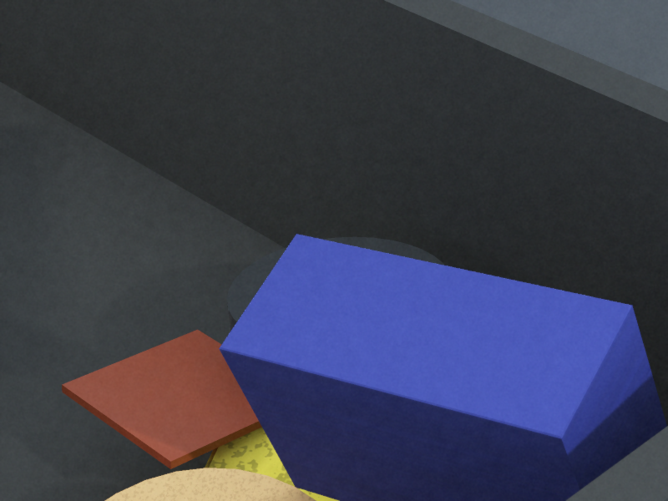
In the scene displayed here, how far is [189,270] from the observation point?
0.630m

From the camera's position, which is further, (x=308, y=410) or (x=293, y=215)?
(x=293, y=215)

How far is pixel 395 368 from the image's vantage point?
406mm

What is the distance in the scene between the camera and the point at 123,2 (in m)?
0.653

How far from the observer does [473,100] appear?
1.733ft

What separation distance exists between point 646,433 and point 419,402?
0.195ft

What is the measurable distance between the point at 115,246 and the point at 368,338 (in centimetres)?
24.7

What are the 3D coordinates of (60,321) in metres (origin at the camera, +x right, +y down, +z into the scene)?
(-0.094, 0.024, 0.607)

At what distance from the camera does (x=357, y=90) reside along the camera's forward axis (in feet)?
1.865

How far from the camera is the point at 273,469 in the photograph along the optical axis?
496 millimetres

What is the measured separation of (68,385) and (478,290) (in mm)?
155

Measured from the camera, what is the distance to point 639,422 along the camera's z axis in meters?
0.413

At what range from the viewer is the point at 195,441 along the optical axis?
19.49 inches

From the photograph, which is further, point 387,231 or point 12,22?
point 12,22

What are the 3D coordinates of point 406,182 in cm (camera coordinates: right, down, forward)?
(2.3, -2.2, 57.0)

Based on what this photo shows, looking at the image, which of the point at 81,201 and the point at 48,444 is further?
the point at 81,201

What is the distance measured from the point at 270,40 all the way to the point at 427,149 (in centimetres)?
7.5
